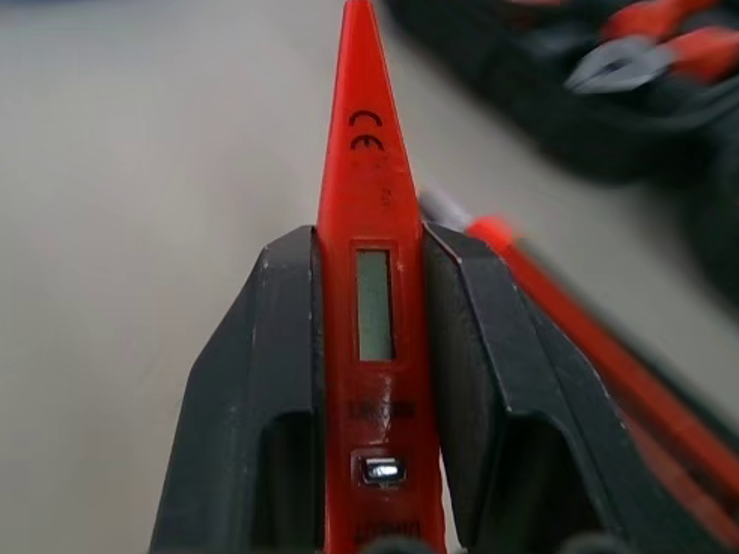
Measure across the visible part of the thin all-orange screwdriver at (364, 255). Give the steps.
Actual size ≈ 1.5 cm
Endpoints: (321, 256), (421, 254)
Apparent size = √((421 - 321)² + (256 - 254)²) = 100 px
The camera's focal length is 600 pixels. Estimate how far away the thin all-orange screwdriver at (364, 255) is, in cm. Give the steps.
Depth = focal length · actual size / apparent size = 600 · 1.5 / 100 = 9.0 cm
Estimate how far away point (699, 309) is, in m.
0.16
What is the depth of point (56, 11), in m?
0.22
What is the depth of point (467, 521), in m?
0.07
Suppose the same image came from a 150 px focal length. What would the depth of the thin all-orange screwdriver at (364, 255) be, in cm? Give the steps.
Depth = focal length · actual size / apparent size = 150 · 1.5 / 100 = 2.2 cm
